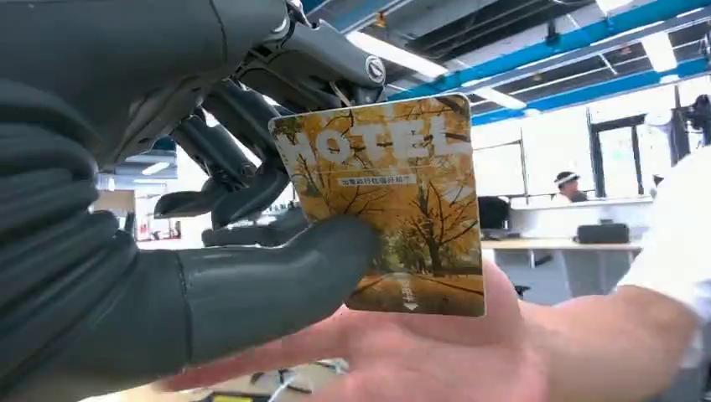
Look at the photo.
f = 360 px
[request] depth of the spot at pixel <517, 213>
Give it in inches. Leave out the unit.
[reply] 100.9
